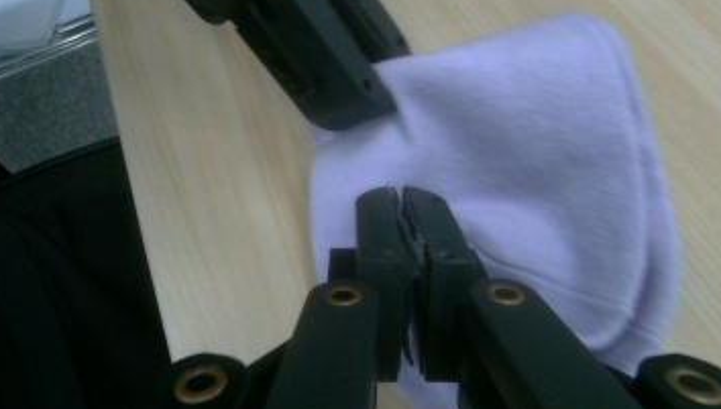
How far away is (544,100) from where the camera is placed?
0.104 metres

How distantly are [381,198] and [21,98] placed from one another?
42.48 inches

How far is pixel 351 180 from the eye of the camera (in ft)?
0.342

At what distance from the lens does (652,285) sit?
4.46 inches

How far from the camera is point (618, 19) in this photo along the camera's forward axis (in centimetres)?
16.6

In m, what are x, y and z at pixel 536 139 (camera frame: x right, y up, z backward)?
(0.043, 0.016, -0.107)

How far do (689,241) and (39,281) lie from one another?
30.1 centimetres

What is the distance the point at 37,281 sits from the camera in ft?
0.804

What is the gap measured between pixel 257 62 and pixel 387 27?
0.073 m

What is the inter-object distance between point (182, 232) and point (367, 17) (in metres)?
0.089

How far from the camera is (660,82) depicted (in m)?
0.154

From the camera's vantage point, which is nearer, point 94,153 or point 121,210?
point 121,210

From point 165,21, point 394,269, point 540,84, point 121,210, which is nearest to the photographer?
point 394,269

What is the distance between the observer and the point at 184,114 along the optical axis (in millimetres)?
163

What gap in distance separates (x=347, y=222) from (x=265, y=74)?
0.089 metres

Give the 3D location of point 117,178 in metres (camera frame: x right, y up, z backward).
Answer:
(-0.180, 0.020, -0.323)

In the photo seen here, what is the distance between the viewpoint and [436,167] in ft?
0.352

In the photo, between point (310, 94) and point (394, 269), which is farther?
point (310, 94)

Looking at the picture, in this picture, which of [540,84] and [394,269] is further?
[540,84]

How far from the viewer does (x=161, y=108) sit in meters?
0.165

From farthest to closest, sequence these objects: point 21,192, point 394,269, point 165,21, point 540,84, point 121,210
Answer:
point 21,192
point 121,210
point 165,21
point 540,84
point 394,269

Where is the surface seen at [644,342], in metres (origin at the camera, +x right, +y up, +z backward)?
(0.072, -0.035, -0.113)

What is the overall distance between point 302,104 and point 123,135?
8.6 centimetres
